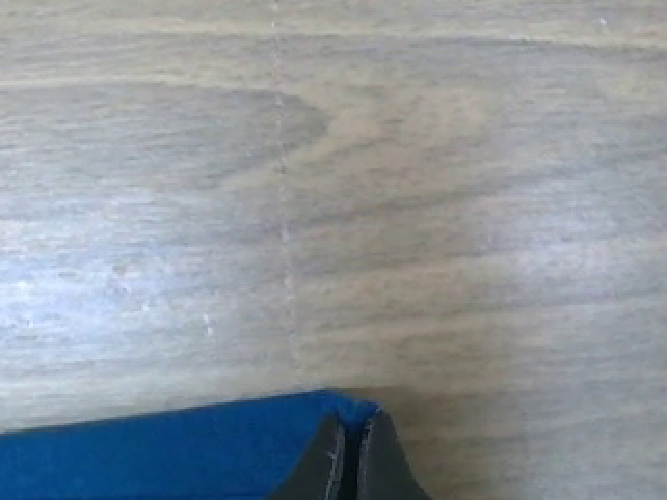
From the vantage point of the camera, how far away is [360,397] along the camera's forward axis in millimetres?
154

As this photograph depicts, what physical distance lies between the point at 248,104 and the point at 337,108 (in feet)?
0.055

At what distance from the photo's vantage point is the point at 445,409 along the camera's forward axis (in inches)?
5.99

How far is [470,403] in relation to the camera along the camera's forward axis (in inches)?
5.97

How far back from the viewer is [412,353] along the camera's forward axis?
0.153m

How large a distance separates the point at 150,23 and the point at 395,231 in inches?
2.35

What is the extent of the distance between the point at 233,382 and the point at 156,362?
0.015 metres

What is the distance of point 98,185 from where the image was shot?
0.159m

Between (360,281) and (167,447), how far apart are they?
0.049 metres

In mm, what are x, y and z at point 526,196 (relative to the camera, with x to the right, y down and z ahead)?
(36, -10, 150)

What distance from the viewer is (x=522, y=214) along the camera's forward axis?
0.150 metres

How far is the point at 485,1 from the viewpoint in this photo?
15.1 centimetres

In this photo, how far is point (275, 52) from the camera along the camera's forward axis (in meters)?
0.155

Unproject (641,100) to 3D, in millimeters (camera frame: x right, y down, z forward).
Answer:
(56, -27, 148)

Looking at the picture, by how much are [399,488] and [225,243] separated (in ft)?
0.222

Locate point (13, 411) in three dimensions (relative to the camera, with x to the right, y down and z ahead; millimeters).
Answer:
(-63, 32, 162)

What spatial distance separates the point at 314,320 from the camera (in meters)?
0.155

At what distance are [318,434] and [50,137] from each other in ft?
0.253
